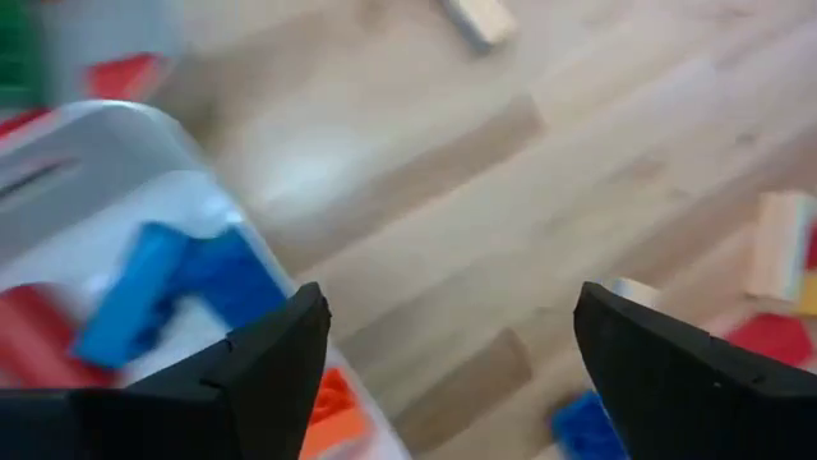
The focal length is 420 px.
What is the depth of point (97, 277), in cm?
20.7
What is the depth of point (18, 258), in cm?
19.6
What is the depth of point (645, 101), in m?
0.286
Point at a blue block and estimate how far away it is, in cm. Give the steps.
Location: (120, 334)
Opposite edges: (102, 366), (178, 233)
Apparent size = sqrt((178 - 102)^2 + (366 - 233)^2) = 153 px
True size: about 6.9 cm
Distance from the camera = focal length * true size / apparent size = 420 * 6.9 / 153 = 18.9 cm
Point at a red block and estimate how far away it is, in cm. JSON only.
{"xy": [772, 336], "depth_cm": 27.2}
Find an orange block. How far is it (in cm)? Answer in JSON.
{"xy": [338, 421], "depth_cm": 19.5}
